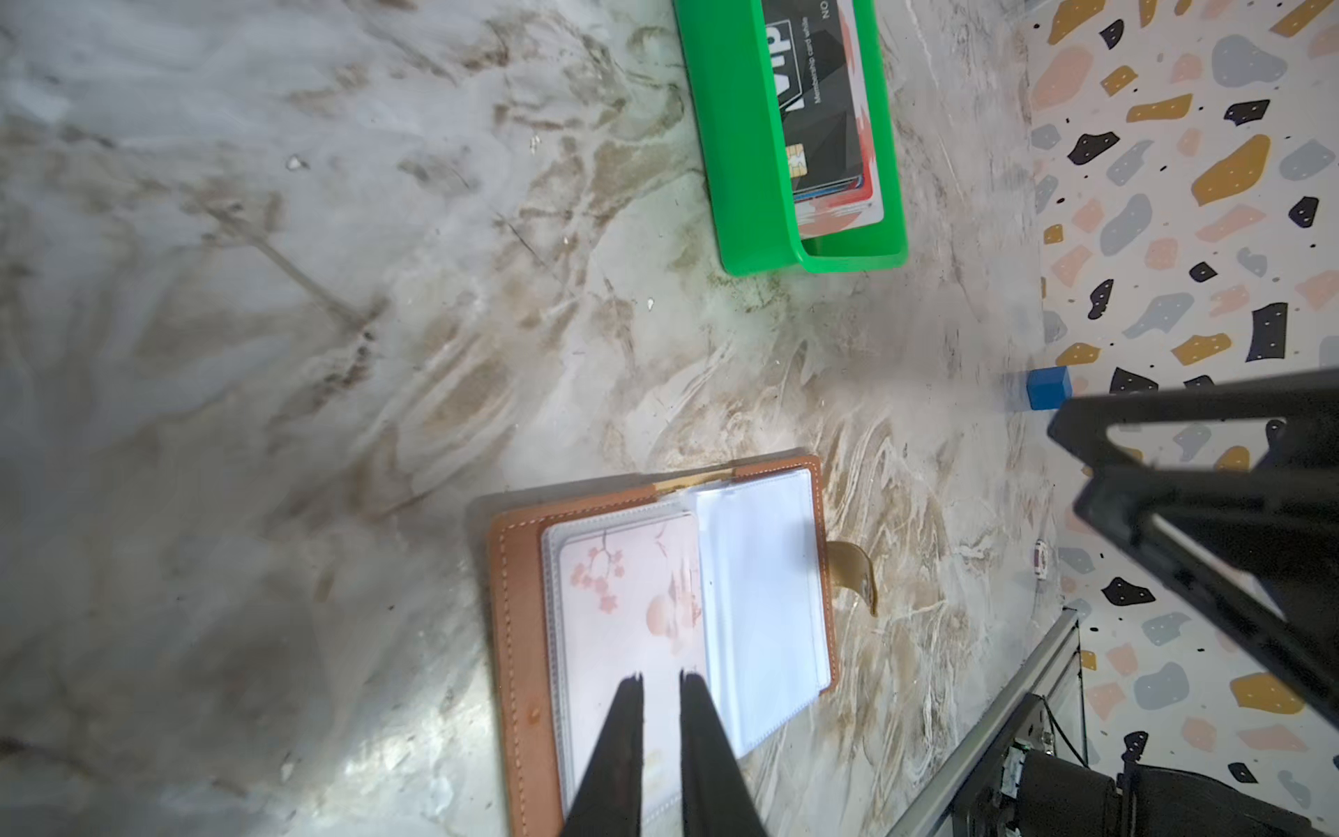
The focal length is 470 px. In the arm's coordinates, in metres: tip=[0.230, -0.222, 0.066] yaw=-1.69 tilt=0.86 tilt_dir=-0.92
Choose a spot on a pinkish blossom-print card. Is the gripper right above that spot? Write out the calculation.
Pinkish blossom-print card: pixel (630, 577)
Spot straight below the gripper: (533, 642)
Error right in the image ≈ 0.030 m
Error up in the image ≈ 0.015 m
Image right, in the arm's axes = (cos(yaw), sin(yaw)) = (cos(-1.69), sin(-1.69)) = (-0.119, -0.993)
Image up, in the arm's axes = (-sin(yaw), cos(yaw)) = (0.993, -0.119)
Move = error right · image right + error up · image up = 0.030 · (-0.119, -0.993) + 0.015 · (0.993, -0.119) = (0.011, -0.032) m
New position = tip + move = (0.230, -0.222) + (0.011, -0.032) = (0.241, -0.254) m
Distance to move = √(0.011² + (-0.032)²) = 0.034 m
Lined up (within 0.02 m)? 0.034 ≥ 0.02, so no
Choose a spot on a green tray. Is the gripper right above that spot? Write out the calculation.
Green tray: pixel (722, 33)
Spot straight below the gripper: (533, 642)
Error right in the image ≈ 0.054 m
Error up in the image ≈ 0.191 m
Image right, in the arm's axes = (cos(yaw), sin(yaw)) = (cos(-1.69), sin(-1.69)) = (-0.119, -0.993)
Image up, in the arm's axes = (-sin(yaw), cos(yaw)) = (0.993, -0.119)
Move = error right · image right + error up · image up = 0.054 · (-0.119, -0.993) + 0.191 · (0.993, -0.119) = (0.183, -0.076) m
New position = tip + move = (0.230, -0.222) + (0.183, -0.076) = (0.413, -0.298) m
Distance to move = √(0.183² + (-0.076)²) = 0.198 m
Lined up (within 0.02 m)? 0.198 ≥ 0.02, so no
